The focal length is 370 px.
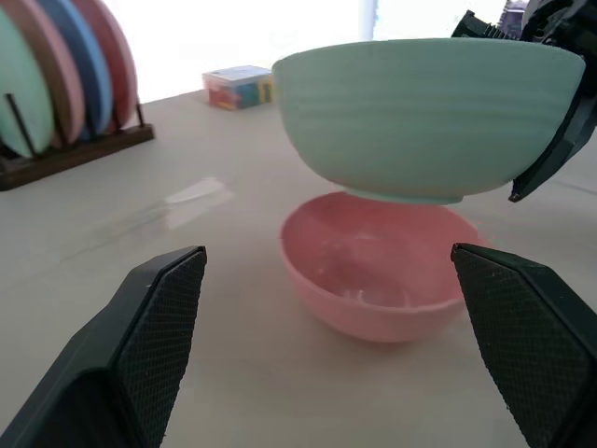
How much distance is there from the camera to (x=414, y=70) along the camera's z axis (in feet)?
0.47

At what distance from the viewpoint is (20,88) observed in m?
0.40

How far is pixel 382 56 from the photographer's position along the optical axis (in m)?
0.15

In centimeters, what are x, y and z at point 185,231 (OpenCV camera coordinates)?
(-10.9, 0.6, 35.5)

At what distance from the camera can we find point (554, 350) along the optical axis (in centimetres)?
6.3

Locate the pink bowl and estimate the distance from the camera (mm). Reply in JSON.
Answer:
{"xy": [378, 281], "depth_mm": 275}

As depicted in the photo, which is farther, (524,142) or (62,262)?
(62,262)

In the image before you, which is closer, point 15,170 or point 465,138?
point 465,138

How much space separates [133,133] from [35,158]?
13.6cm

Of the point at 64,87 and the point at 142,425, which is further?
the point at 64,87

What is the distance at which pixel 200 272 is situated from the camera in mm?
98

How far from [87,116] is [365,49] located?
45.1 centimetres

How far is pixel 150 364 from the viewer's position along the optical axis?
66mm

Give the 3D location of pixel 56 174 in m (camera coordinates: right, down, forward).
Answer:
(-0.313, -0.067, 0.471)

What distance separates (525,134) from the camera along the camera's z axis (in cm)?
15.6

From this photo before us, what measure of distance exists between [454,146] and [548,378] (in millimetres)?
112

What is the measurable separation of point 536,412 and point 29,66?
52.0 centimetres

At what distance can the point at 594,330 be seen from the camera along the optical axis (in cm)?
6.0
